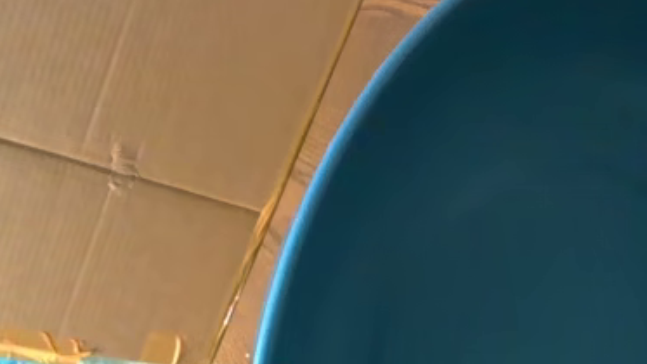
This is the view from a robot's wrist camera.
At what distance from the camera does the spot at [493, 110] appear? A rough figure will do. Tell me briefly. Around 123 mm.
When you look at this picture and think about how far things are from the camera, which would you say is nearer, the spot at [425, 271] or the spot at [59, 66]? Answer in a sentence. Pretty sure it's the spot at [425, 271].
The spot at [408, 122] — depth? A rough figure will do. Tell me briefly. Depth: 115 mm.
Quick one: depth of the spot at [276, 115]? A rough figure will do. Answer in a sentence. It's about 624 mm away.
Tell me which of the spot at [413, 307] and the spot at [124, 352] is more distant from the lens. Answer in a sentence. It would be the spot at [124, 352].
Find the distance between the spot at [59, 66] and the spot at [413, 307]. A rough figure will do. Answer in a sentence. They're about 482 mm apart.
